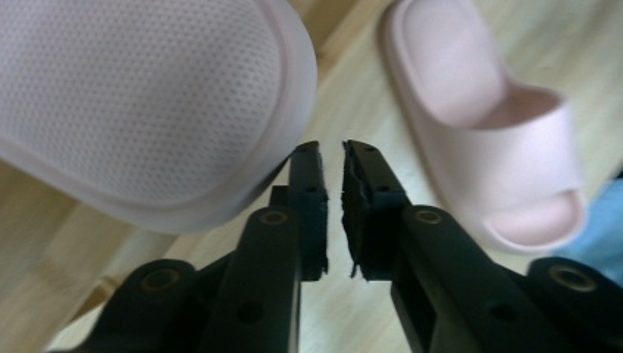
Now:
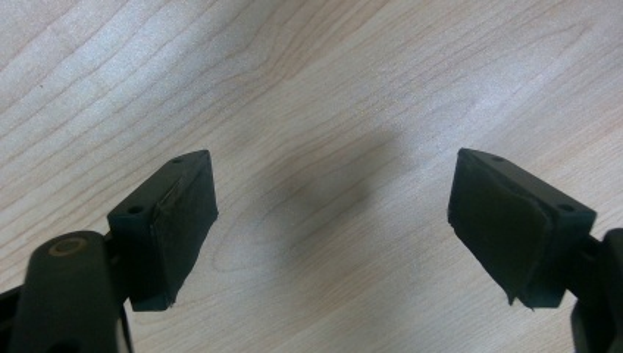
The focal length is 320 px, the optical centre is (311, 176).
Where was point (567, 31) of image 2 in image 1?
[347, 307]
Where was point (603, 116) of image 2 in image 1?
[375, 332]
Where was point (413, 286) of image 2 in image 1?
out of view
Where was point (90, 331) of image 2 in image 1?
on the gripper
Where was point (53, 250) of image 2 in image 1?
on the gripper
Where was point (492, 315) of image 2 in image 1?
out of view
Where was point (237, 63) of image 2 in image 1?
out of view
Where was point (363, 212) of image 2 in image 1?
out of view
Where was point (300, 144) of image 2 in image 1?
out of view
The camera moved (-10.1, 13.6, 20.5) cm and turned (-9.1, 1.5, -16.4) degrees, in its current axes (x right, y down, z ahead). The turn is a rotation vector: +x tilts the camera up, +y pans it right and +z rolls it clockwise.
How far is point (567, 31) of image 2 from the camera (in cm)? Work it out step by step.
Match in image 1: (347, 307)
Lens distortion: small
With the camera's turn undone = (347, 307) rotated by (9.1, -1.5, 16.4) degrees = (308, 255)
Parallax in x = 308 - 567 = -259 px
Pixels from centre = 308 - 311 = -3 px
Depth = (focal length × move right - pixels from centre × move ahead) / parallax = (320 × (-10.1) - (-3) × 20.5) / (-259) = (-3232 - (-61.5)) / (-259) = -3170.5 / (-259) = 12.2 cm
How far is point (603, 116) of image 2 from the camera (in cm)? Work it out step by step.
Match in image 1: (375, 332)
Lens distortion: small
With the camera's turn undone = (375, 332) rotated by (9.1, -1.5, 16.4) degrees = (326, 283)
Parallax in x = 326 - 603 = -277 px
Pixels from centre = 326 - 311 = 15 px
Depth = (focal length × move right - pixels from centre × move ahead) / parallax = (320 × (-10.1) - 15 × 20.5) / (-277) = (-3232 - 307.5) / (-277) = -3539.5 / (-277) = 12.8 cm
